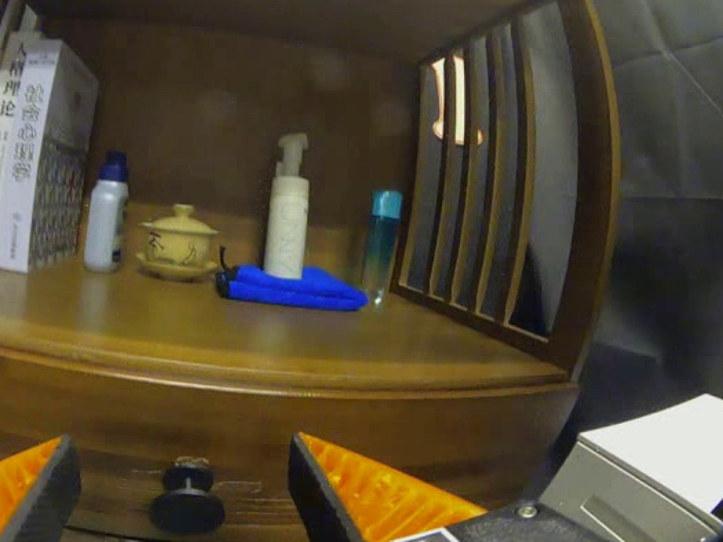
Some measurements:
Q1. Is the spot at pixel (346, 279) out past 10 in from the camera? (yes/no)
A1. Yes.

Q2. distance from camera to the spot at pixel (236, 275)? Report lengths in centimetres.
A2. The depth is 40.7 cm.

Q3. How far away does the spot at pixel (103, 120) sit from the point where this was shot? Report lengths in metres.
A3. Roughly 0.468 m from the viewpoint.

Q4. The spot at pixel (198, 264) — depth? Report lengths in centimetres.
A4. About 43.3 cm from the camera.

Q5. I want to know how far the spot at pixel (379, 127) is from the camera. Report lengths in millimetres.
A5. That's 600 mm.

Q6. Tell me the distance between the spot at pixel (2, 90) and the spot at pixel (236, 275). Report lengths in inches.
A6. Somewhere around 12.0 in.

